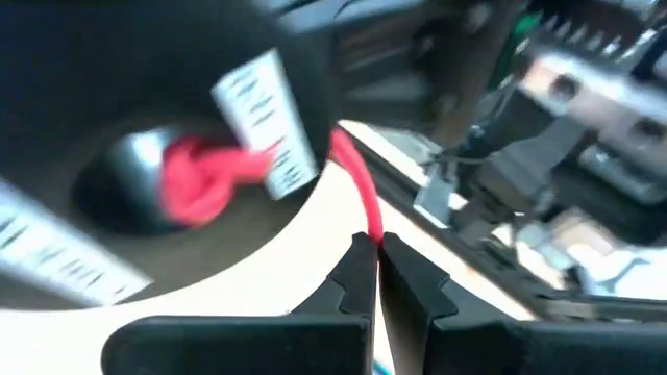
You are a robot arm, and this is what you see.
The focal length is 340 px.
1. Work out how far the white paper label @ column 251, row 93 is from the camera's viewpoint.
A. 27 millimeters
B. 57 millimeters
B
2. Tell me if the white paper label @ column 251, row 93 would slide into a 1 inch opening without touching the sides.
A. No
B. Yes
B
